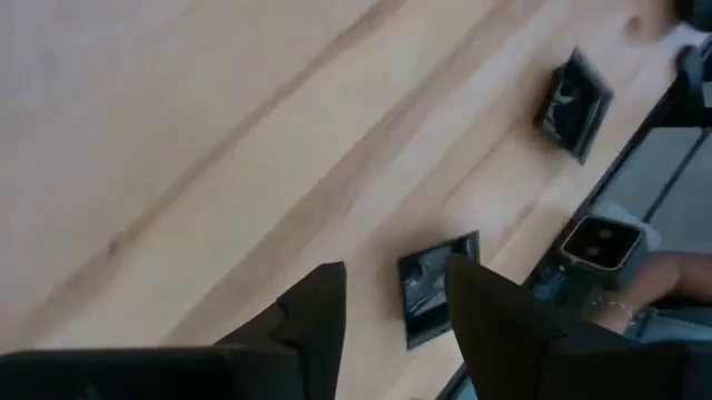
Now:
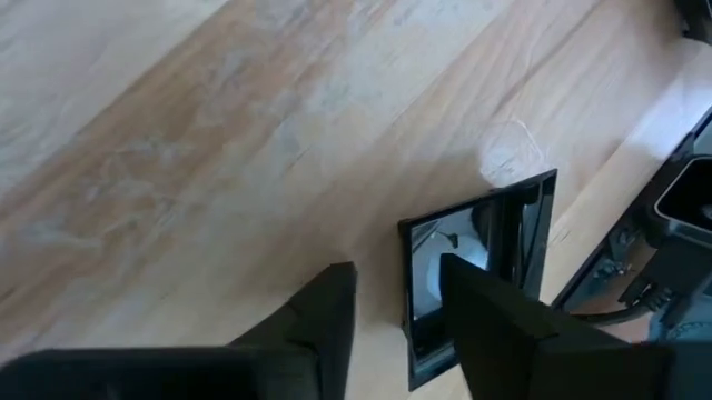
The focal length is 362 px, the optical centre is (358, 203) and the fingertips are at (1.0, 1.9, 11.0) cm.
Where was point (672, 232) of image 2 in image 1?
[573, 265]
